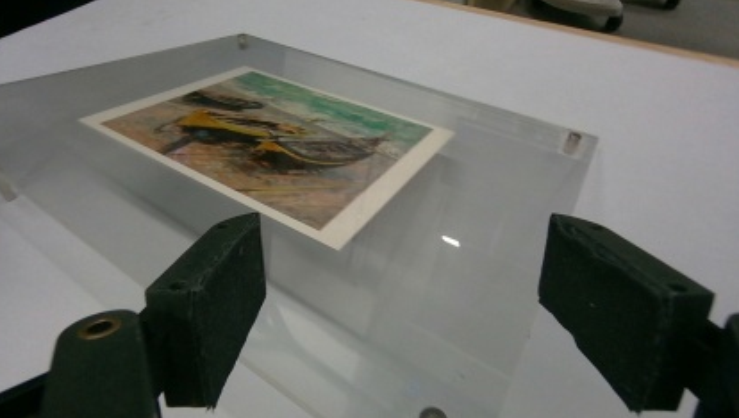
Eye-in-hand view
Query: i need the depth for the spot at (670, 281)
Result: about 66 mm
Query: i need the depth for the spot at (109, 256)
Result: about 222 mm
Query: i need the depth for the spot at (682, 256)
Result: about 202 mm
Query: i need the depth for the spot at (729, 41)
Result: about 1401 mm
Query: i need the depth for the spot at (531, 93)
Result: about 301 mm
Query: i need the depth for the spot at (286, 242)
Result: about 221 mm
